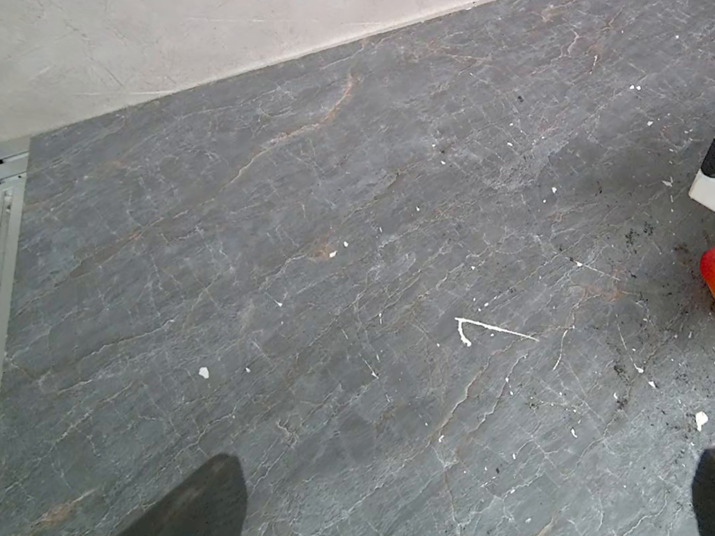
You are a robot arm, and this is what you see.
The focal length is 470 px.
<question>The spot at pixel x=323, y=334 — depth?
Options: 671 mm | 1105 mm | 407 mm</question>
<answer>407 mm</answer>
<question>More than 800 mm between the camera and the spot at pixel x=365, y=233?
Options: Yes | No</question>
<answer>No</answer>
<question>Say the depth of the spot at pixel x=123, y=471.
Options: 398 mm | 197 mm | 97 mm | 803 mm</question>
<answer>398 mm</answer>
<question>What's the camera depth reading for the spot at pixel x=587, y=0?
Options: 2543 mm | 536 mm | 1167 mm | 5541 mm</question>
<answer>536 mm</answer>
